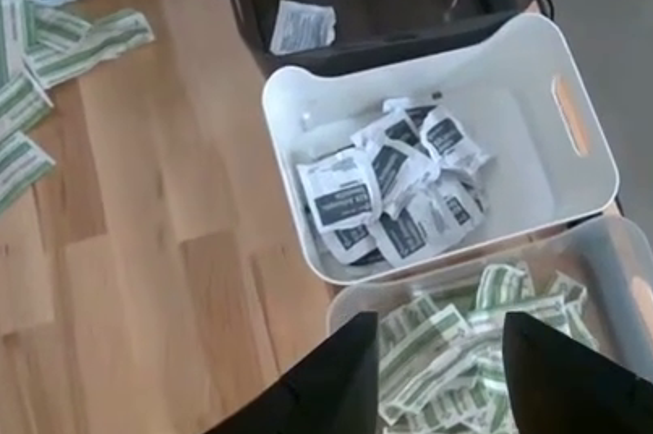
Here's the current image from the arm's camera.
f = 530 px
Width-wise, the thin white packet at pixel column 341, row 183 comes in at 0.047 metres.
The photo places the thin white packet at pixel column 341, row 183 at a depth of 0.351 metres.
